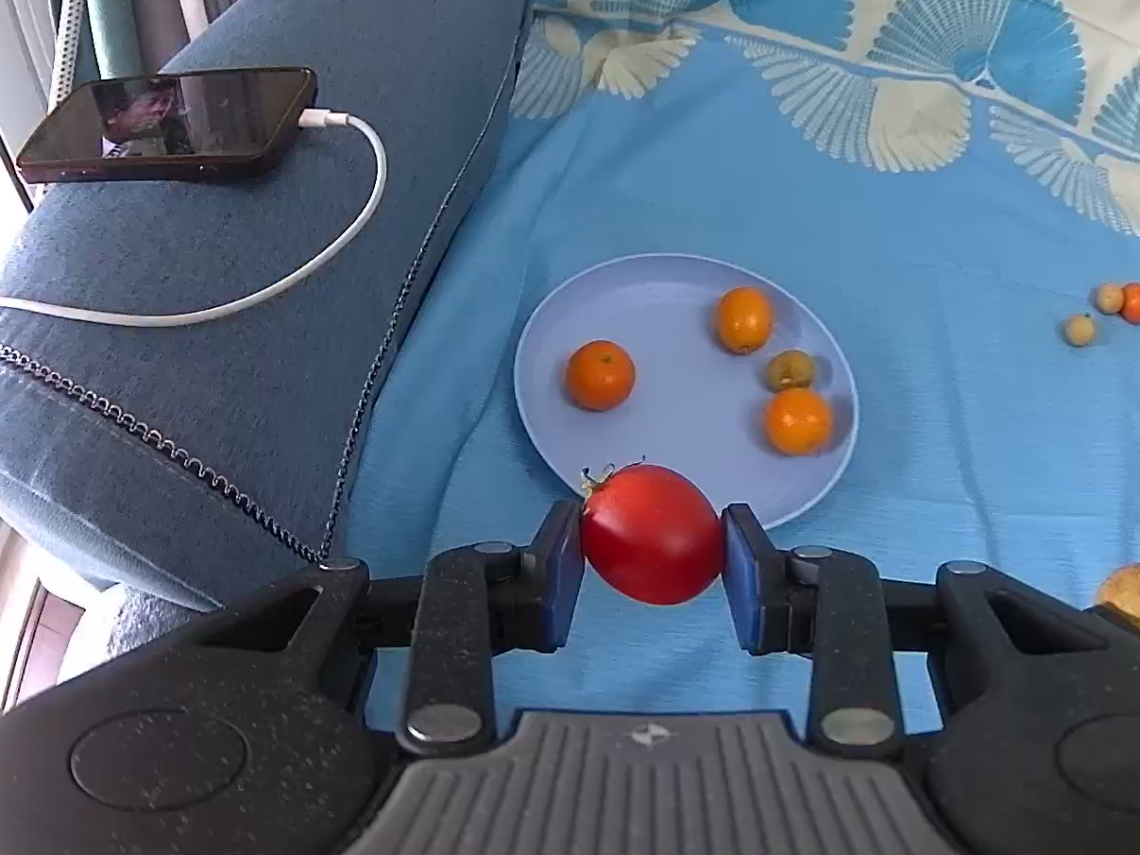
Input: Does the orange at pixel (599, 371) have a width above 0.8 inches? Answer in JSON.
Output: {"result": true}
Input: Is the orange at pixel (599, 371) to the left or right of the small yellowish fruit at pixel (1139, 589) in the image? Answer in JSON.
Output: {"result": "left"}
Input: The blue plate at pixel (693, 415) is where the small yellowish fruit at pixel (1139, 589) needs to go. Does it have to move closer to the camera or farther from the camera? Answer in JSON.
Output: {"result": "farther"}
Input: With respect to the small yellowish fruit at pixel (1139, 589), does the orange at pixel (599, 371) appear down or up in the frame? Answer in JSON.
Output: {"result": "up"}
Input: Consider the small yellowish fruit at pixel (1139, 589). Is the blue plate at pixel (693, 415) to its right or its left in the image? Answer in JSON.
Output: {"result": "left"}
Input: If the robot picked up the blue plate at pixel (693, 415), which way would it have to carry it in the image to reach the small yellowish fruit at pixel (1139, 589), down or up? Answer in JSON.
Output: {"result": "down"}
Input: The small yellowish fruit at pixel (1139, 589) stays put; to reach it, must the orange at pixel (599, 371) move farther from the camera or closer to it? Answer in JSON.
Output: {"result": "closer"}
